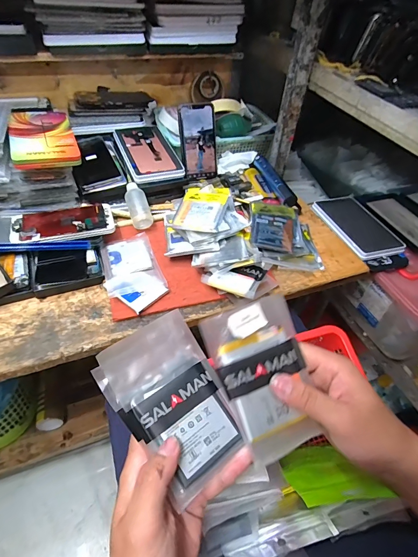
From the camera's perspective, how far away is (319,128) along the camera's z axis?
3.735ft

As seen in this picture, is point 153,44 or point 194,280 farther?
point 153,44

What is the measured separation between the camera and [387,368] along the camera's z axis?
0.632 m

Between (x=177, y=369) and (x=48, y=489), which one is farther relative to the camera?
(x=48, y=489)

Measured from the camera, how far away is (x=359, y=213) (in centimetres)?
69.4

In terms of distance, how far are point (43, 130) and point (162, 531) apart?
0.605 meters

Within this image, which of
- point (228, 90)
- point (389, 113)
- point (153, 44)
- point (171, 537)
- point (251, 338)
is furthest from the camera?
point (228, 90)

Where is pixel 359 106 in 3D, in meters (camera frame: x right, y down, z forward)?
(0.229, -0.261, 0.496)

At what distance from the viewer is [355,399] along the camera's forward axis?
0.884 ft

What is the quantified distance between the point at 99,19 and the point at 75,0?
41mm

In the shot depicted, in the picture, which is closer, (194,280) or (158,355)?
(158,355)

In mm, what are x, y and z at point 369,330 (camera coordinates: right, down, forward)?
(325, 105, 662)

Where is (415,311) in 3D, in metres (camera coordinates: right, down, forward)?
(0.341, 0.054, 0.541)

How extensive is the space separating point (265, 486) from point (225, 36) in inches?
29.65

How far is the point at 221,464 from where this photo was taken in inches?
10.66

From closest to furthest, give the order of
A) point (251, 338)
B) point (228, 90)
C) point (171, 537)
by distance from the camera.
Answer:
point (171, 537) → point (251, 338) → point (228, 90)

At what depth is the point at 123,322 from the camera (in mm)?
452

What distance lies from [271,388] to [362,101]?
0.450 metres

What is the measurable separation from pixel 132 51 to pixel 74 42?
0.104 metres

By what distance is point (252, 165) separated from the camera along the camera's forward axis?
2.326ft

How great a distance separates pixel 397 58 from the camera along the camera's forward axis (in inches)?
18.41

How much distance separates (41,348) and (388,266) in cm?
57.5

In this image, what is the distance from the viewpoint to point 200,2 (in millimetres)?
589
